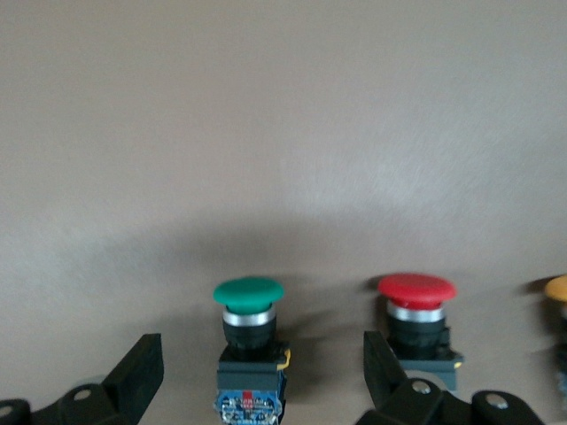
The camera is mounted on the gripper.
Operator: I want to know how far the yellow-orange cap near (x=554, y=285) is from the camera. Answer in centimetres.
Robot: 17.9 cm.
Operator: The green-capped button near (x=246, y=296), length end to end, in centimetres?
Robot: 3.7 cm.
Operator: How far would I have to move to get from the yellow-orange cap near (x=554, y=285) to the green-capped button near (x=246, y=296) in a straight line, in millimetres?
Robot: 162 mm.
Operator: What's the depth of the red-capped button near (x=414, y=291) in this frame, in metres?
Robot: 0.172 m.
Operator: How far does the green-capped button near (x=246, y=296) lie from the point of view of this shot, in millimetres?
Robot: 180 mm.
